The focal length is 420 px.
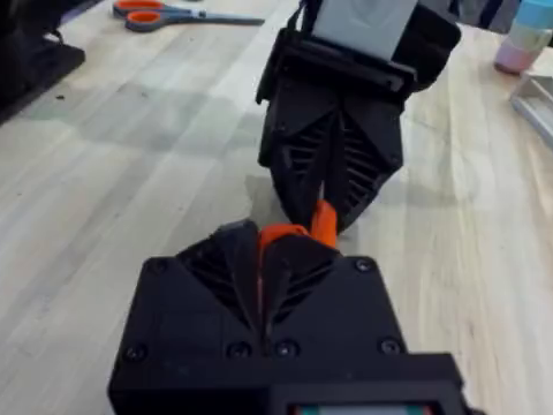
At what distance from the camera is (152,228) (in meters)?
0.329

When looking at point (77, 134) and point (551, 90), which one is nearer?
point (77, 134)

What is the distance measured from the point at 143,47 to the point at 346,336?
1.633ft

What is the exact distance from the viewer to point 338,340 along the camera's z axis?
11.6 centimetres

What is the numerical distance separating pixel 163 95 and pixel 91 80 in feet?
0.264

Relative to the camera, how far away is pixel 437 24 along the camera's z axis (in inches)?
13.20

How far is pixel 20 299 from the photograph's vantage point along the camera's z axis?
10.62 inches

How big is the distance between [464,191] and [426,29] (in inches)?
6.82

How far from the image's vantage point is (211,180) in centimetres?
37.8

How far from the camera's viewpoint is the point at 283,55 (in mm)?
271

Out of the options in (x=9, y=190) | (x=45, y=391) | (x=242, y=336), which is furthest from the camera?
(x=9, y=190)

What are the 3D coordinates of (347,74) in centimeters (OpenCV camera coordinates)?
(4.5, -8.6, 27.3)

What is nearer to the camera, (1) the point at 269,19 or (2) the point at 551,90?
(2) the point at 551,90

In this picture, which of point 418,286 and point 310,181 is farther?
point 418,286

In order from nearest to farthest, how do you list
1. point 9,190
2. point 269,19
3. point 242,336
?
point 242,336
point 9,190
point 269,19

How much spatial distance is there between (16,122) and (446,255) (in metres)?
0.407

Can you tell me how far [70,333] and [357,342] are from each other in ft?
0.704

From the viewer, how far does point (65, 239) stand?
0.307 m

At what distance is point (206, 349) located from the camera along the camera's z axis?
0.113 m

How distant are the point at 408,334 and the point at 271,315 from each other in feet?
0.691

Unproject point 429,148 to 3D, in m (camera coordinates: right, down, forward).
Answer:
(0.169, -0.066, 0.476)

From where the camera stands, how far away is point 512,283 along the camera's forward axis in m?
0.360

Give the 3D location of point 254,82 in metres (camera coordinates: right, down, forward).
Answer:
(-0.027, -0.151, 0.505)
